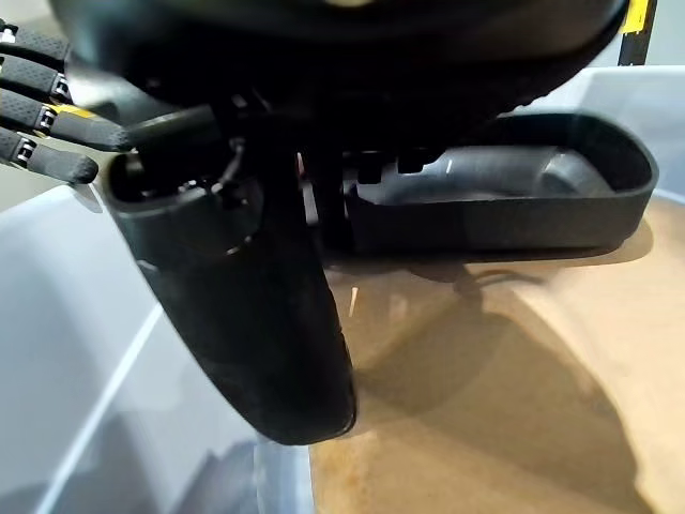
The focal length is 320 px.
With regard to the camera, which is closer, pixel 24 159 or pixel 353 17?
pixel 353 17

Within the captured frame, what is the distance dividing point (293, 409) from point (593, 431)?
0.088m

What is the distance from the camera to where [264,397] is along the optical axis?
6.7cm

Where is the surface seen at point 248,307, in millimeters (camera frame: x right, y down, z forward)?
(-16, 7, 57)

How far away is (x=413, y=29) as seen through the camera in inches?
1.67

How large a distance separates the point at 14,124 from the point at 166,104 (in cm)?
19.4

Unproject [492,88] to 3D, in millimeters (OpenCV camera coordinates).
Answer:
(23, -28, 50)

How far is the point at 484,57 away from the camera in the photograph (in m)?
0.046

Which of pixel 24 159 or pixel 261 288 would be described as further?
pixel 24 159

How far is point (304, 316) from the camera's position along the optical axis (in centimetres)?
6.2

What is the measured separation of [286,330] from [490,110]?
0.170ft

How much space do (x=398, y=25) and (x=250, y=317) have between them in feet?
0.163

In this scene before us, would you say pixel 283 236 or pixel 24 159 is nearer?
pixel 283 236

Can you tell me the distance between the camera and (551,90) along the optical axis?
0.053 m

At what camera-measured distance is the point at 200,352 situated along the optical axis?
0.062 meters

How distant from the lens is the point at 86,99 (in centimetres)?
5.1

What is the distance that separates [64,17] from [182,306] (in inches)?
1.70

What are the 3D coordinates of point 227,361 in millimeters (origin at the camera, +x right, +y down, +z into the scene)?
(-22, 18, 62)

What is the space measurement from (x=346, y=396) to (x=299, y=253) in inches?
1.42

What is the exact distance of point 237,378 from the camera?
6.5 centimetres

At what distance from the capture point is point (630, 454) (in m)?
0.088
